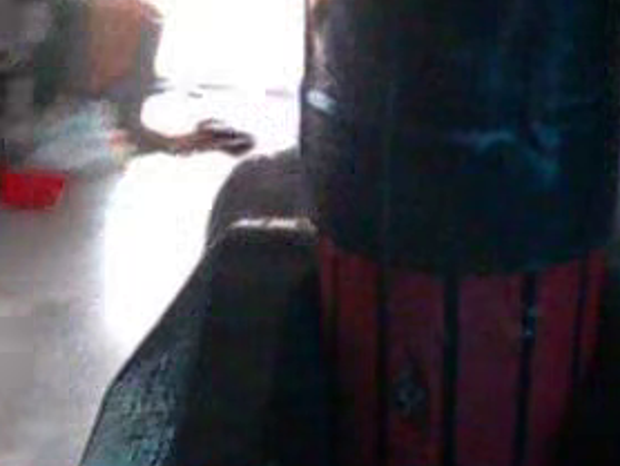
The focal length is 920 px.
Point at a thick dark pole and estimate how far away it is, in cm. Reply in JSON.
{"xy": [471, 154], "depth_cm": 5.8}
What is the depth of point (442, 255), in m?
0.060
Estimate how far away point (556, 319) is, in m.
0.063
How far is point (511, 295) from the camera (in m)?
0.061
